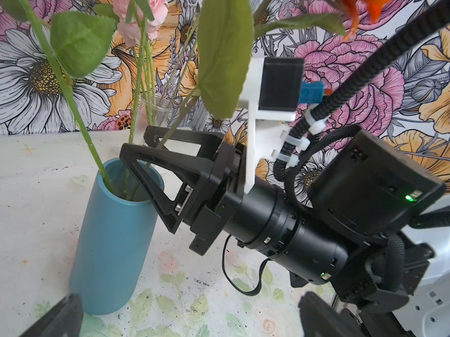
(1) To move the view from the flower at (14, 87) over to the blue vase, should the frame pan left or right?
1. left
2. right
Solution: 2.
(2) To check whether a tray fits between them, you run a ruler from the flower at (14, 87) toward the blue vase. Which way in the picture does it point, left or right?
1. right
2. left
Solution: 1.
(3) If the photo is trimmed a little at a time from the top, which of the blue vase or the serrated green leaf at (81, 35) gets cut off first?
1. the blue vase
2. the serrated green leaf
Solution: 2.
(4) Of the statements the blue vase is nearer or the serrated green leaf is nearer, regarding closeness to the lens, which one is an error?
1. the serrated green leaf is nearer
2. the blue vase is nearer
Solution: 2.
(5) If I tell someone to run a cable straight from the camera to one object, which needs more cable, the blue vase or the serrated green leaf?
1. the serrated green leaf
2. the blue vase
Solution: 2.
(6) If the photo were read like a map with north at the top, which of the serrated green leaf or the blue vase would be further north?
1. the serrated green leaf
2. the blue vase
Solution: 1.
